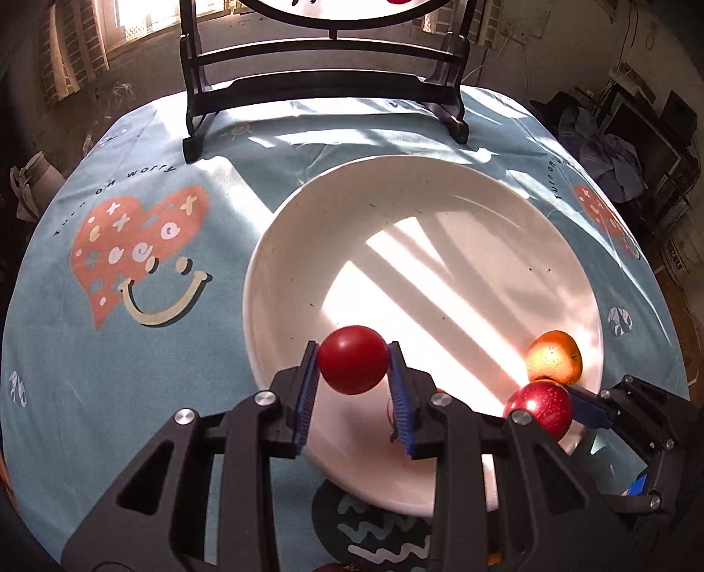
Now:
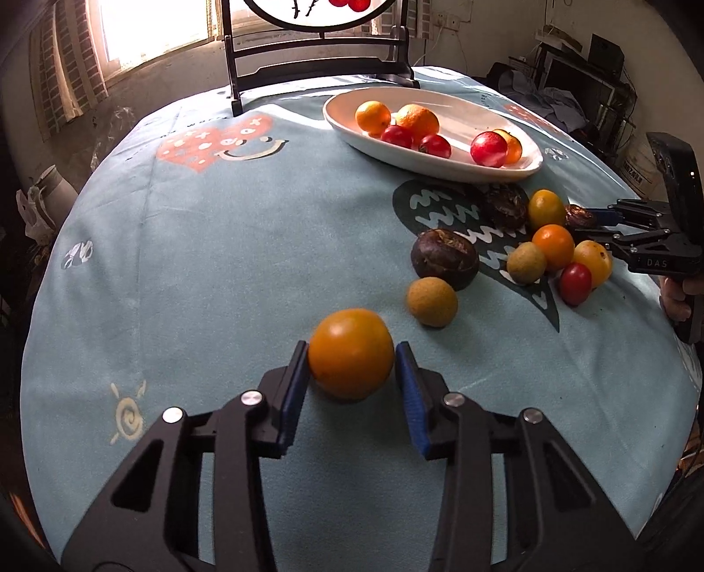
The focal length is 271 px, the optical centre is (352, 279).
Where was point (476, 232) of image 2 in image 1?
[415, 544]
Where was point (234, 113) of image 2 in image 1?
[185, 159]
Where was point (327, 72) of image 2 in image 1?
[338, 90]
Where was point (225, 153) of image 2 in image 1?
[129, 289]
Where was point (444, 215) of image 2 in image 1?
[381, 526]
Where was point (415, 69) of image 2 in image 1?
[466, 92]
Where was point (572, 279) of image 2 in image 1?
out of view
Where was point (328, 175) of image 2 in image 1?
hidden
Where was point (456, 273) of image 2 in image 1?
out of view
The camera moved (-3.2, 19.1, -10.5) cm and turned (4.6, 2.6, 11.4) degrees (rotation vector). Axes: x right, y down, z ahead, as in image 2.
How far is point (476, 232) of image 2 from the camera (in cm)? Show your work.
Match in image 1: (415, 544)
Lens distortion: too large to triangulate
Estimated depth ≈ 19.2 cm
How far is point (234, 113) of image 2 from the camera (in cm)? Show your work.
Match in image 1: (185, 159)
Lens distortion: too large to triangulate
Estimated depth ≈ 34.8 cm
